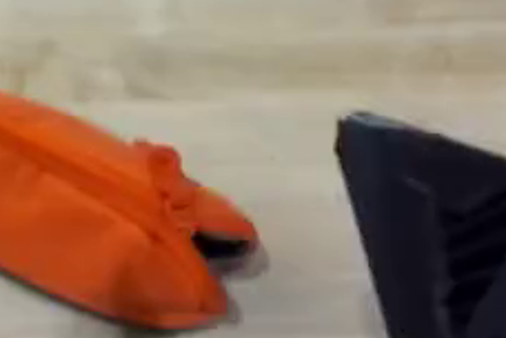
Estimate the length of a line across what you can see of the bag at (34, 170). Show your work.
Physical span ~ 8.6 cm
Edges: (1, 272), (55, 109)
Span in the image = sqrt((55 - 1)**2 + (272 - 109)**2) = 172 px
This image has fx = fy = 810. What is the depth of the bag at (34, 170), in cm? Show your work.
Depth = focal length * physical span / span in the image = 810 * 8.6 / 172 = 40.5 cm
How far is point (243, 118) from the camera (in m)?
0.47
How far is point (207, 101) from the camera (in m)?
0.47
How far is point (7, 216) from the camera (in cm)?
37.9
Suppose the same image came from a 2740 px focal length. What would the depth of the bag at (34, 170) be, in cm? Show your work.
Depth = focal length * physical span / span in the image = 2740 * 8.6 / 172 = 137.0 cm
